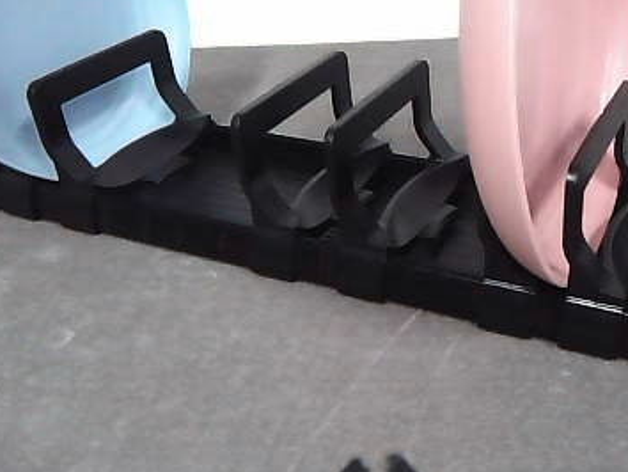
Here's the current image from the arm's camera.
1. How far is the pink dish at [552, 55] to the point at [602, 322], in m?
0.126 meters.
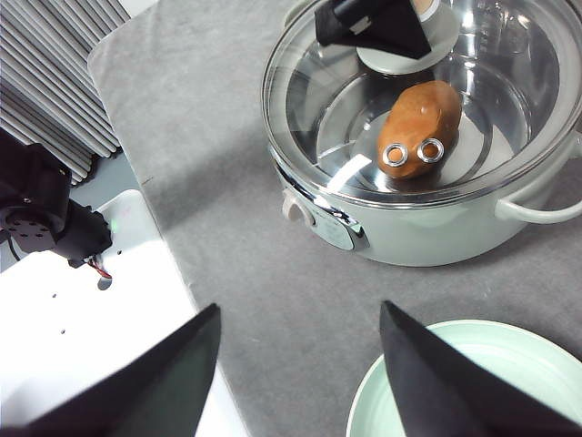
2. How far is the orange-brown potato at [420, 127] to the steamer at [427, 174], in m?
0.053 meters.
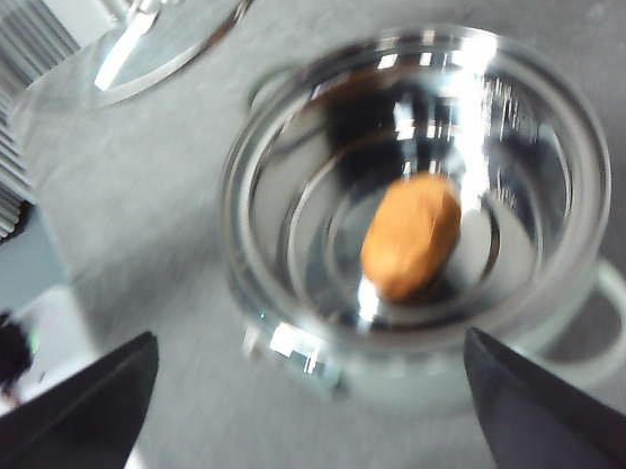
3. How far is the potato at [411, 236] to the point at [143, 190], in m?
0.330 meters.
